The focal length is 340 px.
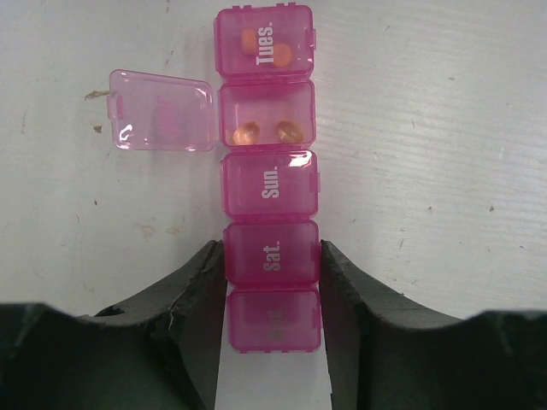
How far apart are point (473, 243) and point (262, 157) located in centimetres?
10.9

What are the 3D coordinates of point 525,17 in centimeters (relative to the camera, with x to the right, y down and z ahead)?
(11.4, -8.6, 15.0)

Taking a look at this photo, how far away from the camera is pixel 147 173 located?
160 millimetres

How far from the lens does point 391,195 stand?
0.158 metres

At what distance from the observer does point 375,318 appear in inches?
2.60

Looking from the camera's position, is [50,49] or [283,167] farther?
[50,49]

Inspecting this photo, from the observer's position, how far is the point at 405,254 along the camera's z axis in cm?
16.0

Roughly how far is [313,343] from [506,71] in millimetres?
150

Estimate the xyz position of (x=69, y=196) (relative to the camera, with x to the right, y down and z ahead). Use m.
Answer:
(-0.099, -0.006, 0.161)

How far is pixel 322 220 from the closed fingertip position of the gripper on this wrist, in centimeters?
2.8

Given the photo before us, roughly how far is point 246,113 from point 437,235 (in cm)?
10.5

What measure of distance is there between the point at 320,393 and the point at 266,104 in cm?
14.0

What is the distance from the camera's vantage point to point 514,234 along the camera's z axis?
0.518 feet

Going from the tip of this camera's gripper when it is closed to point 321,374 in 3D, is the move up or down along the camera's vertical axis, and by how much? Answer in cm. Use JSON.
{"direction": "down", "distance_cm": 6.4}

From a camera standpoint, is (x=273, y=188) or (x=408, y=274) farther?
(x=408, y=274)

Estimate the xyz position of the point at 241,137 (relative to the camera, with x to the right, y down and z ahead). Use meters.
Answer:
(-0.013, -0.028, 0.136)

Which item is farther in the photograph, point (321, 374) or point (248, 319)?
point (321, 374)

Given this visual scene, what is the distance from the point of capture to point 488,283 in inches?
6.29

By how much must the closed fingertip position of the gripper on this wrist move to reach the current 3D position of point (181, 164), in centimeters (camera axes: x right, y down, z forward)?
(-4.4, -3.9, 0.9)

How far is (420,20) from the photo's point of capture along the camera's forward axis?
0.497 feet

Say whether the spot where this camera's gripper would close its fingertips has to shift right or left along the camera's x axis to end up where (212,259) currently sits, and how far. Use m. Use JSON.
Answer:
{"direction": "left", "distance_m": 0.021}

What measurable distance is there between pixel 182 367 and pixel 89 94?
0.454ft

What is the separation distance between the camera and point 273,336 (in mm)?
136

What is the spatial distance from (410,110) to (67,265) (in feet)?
0.595

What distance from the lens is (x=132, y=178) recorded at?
16.0cm
